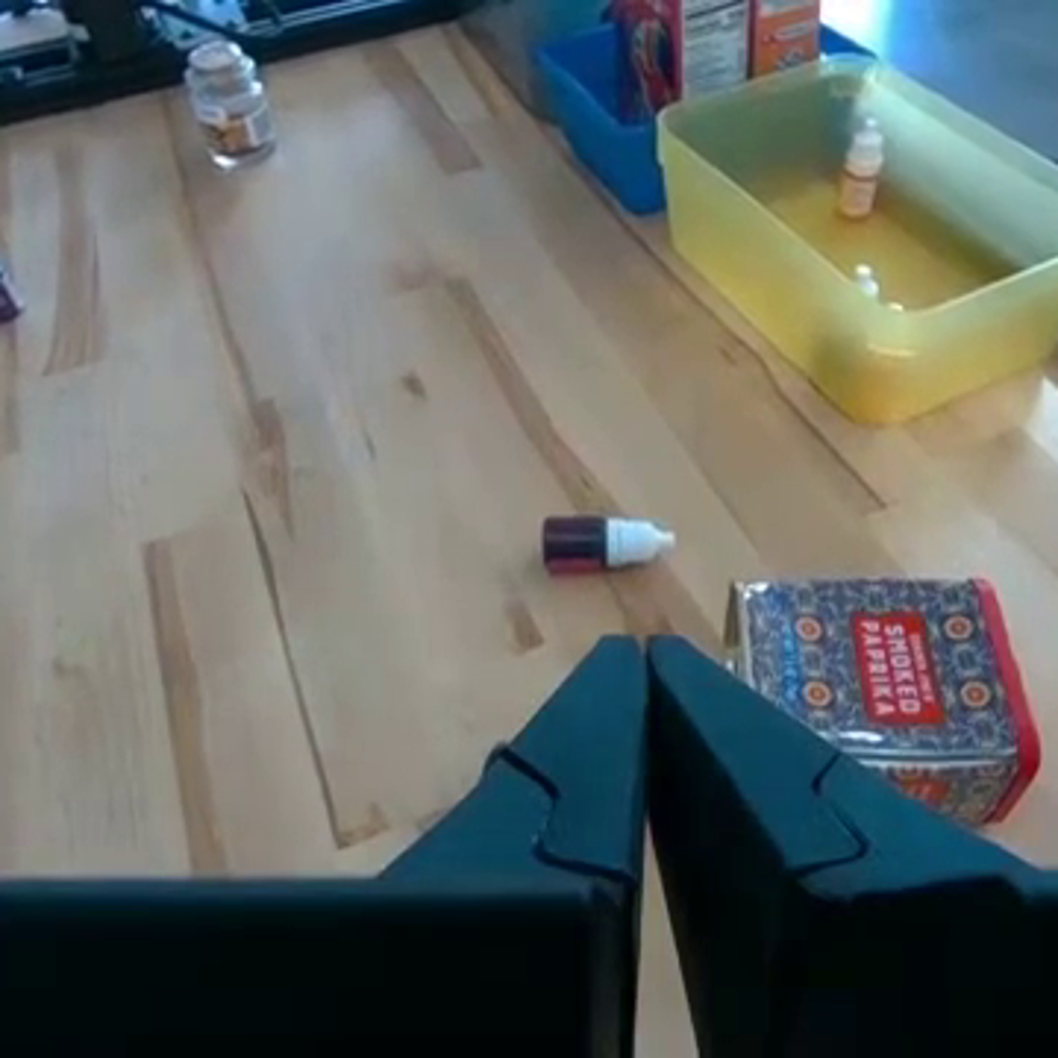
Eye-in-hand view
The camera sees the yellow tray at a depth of 45.0 centimeters.
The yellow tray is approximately 20.5 centimeters in width.
